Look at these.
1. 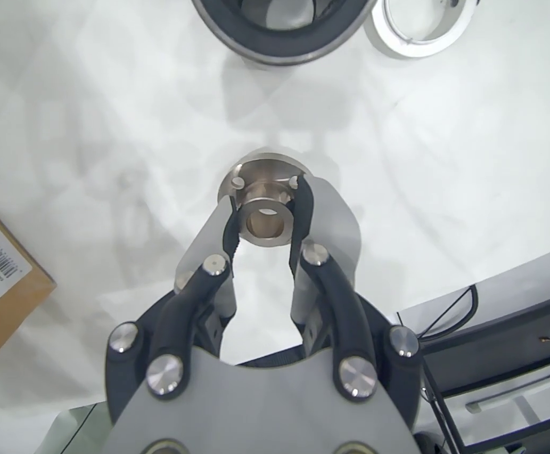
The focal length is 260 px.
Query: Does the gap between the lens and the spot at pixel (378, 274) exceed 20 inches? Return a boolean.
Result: false
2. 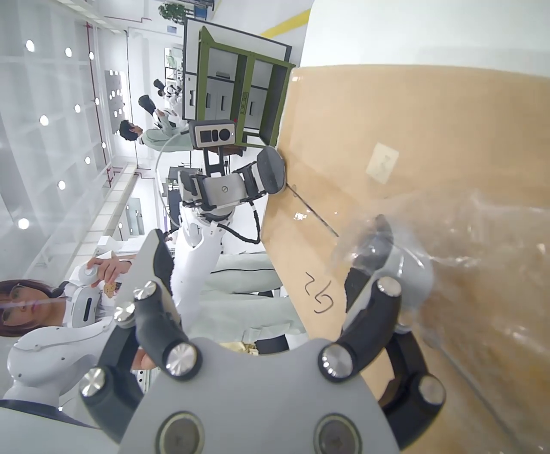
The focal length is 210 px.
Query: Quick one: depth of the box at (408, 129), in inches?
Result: 4.3
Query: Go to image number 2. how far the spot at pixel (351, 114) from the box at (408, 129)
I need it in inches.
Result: 2.0
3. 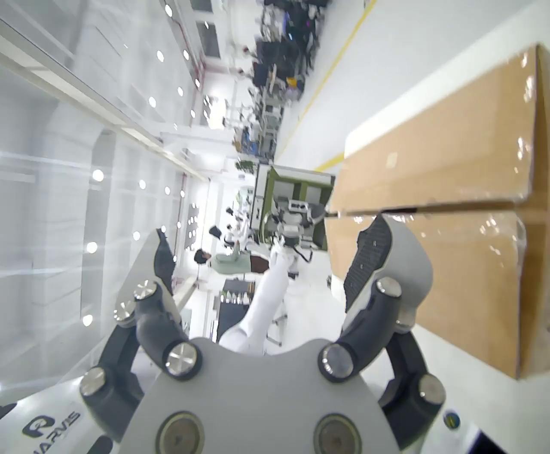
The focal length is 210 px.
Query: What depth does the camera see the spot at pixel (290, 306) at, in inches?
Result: 131.2
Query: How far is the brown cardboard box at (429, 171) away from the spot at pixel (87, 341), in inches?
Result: 249.7
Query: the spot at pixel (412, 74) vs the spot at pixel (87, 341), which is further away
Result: spot at pixel (87, 341)
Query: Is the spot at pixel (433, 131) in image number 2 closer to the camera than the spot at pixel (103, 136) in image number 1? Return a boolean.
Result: true
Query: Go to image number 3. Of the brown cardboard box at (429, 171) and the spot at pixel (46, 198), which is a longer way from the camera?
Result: spot at pixel (46, 198)
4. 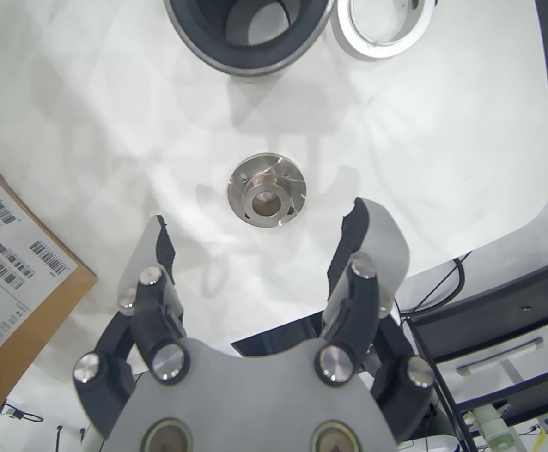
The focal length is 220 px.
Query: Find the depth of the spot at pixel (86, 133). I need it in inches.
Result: 5.4
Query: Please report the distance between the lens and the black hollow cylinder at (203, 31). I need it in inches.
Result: 2.4
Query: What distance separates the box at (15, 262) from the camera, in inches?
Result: 5.8
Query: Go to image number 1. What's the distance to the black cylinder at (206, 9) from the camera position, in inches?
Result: 2.3
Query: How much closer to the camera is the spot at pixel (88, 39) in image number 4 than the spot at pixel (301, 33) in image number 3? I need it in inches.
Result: 133.1
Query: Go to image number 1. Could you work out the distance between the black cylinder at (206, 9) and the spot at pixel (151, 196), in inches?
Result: 5.0
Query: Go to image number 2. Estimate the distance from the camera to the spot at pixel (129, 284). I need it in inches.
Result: 3.3
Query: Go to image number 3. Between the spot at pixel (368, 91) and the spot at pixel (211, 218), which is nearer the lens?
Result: spot at pixel (368, 91)
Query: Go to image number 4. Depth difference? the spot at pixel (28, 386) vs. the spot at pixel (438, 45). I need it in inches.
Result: 10.0
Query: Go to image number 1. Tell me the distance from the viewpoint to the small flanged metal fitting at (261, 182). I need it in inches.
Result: 4.9
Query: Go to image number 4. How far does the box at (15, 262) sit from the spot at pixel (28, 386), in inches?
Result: 18.1
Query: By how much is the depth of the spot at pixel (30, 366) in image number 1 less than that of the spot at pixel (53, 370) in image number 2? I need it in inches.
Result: 2.8
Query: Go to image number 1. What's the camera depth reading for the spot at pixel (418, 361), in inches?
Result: 2.7
